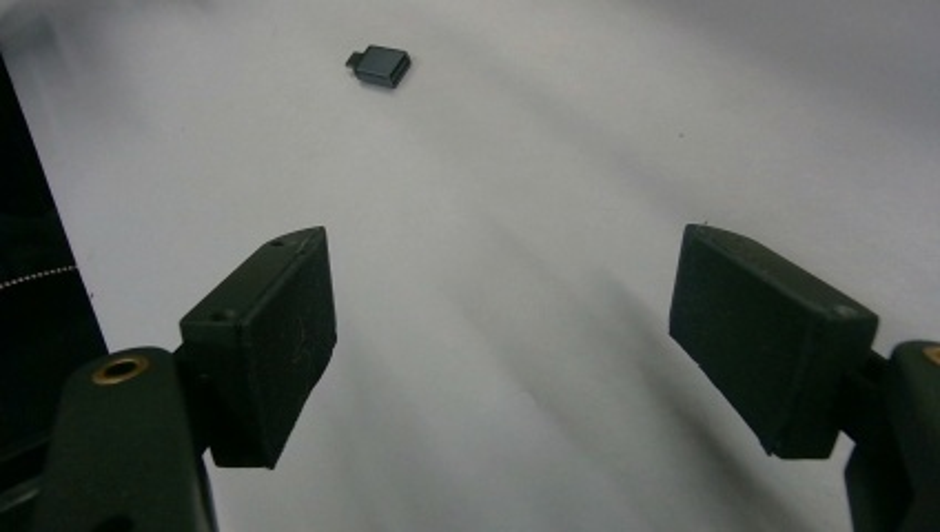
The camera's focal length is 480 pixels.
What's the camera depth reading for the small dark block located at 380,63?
188 mm.
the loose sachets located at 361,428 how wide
No loose sachets visible.
